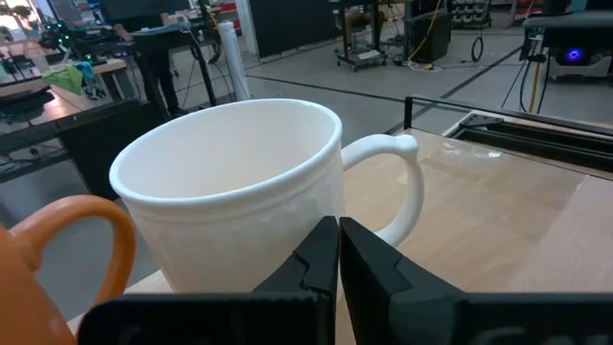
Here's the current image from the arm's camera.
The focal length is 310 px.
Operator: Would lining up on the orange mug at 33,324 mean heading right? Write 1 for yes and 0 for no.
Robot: 0
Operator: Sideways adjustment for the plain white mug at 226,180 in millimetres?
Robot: left: 52
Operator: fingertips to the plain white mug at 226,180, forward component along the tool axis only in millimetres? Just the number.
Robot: 49
